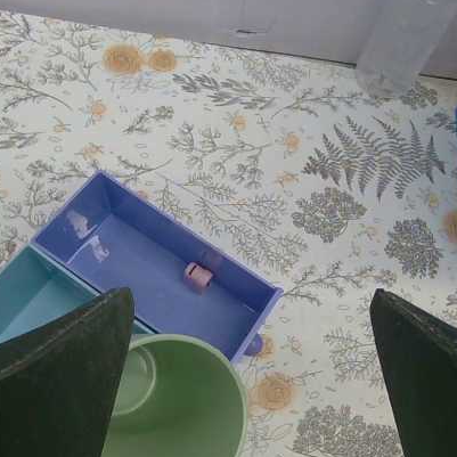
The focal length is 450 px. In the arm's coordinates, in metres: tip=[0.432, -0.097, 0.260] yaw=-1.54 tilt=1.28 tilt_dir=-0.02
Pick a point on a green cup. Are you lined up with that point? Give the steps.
Green cup: at (178, 427)
Going straight down, the gripper lands at: (224, 347)
Offset right in the image ≈ -0.020 m
Offset up in the image ≈ -0.037 m
Image right, in the arm's axes = (cos(yaw), sin(yaw)) = (cos(-1.54), sin(-1.54)) = (0.031, -1.000)
Image up, in the arm's axes = (-sin(yaw), cos(yaw)) = (1.000, 0.031)
Move = offset right * image right + offset up * image up = -0.020 * (0.031, -1.000) + (-0.037) * (1.000, 0.031) = (-0.038, 0.019) m
New position = tip + move = (0.432, -0.097) + (-0.038, 0.019) = (0.394, -0.078) m
Length of the move = sqrt((-0.038)^2 + 0.019^2) = 0.042 m
Lined up (within 0.02 m)? 0.042 >= 0.02, so no
